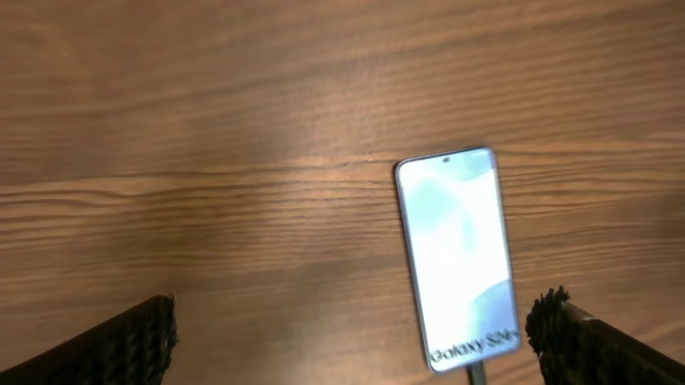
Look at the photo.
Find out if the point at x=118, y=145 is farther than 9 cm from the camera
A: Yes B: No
A
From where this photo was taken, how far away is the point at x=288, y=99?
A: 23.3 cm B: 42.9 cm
A
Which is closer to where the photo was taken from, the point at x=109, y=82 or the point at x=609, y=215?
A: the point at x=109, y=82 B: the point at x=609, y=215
A
